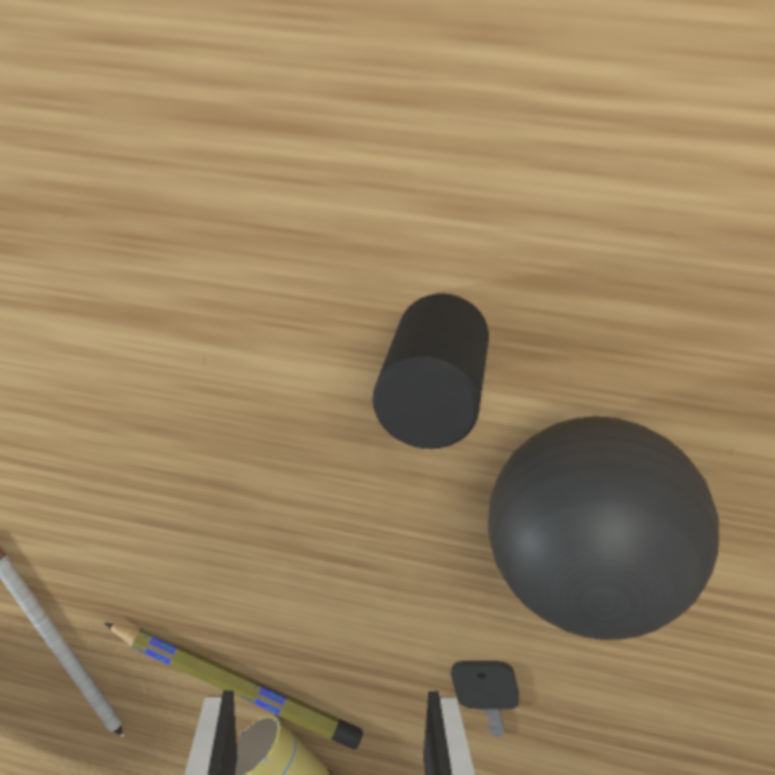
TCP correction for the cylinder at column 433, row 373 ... right by 1 in / up by 0 in
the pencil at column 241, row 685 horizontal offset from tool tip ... left by 2 in
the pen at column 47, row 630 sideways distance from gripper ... left by 6 in
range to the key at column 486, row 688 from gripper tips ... 9 in
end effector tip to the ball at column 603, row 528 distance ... 4 in
